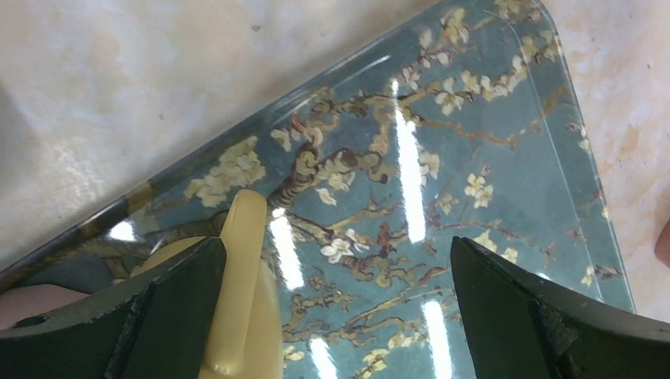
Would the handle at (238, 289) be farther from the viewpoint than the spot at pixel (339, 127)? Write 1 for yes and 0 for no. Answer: 0
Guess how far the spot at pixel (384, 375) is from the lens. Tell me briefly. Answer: Close to 0.270 m.
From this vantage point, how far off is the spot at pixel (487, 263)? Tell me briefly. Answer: Close to 0.114 m.
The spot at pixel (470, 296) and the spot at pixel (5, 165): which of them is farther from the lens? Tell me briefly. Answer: the spot at pixel (5, 165)
